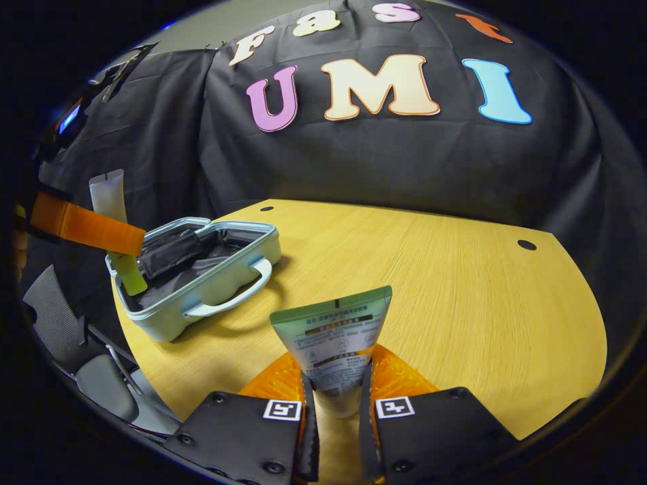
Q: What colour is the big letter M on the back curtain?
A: The letter M is a pale peach colour with an orange edge.
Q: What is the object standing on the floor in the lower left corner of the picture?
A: A grey chair
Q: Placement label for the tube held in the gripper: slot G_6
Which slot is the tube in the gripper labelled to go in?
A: It is labelled to go in slot G_6.
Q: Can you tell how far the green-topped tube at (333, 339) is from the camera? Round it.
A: about 4 in
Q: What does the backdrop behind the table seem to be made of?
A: It seems to be made of dark fabric.
